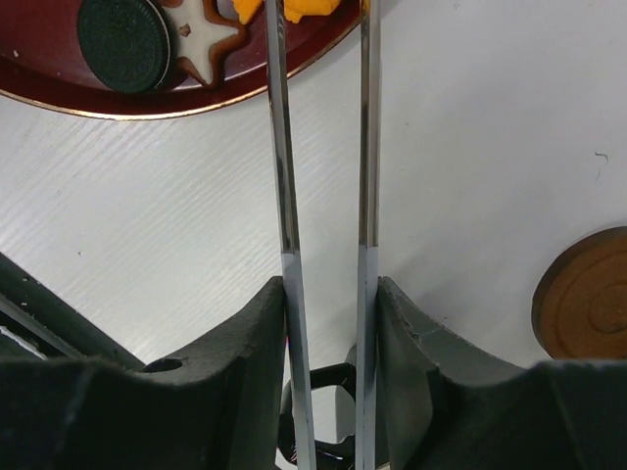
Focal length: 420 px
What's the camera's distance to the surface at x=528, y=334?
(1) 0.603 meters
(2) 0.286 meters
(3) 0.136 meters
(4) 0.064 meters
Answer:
2
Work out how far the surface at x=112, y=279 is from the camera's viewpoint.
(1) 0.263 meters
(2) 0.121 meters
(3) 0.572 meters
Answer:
1
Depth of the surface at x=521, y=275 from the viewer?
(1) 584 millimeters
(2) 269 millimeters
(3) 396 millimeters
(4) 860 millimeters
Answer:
2
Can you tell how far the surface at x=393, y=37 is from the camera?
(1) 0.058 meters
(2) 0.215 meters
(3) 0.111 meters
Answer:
2
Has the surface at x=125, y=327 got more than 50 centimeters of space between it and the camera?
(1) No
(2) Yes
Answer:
1
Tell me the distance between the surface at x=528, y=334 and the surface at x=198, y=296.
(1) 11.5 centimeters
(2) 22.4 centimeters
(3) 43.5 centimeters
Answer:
2
